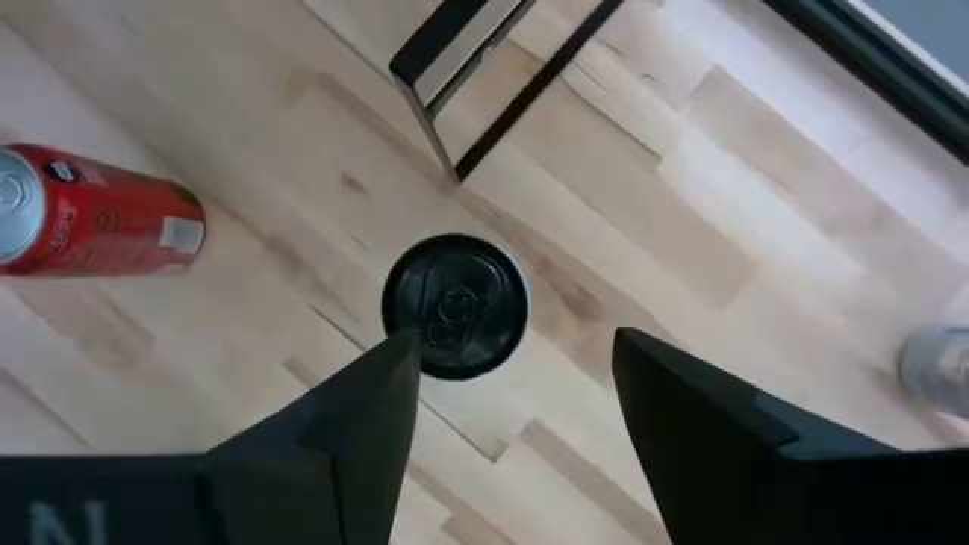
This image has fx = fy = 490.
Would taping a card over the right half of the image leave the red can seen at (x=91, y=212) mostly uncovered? yes
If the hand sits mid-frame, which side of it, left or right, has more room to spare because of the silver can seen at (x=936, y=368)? left
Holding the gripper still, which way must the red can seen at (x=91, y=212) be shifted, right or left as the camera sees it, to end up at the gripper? right
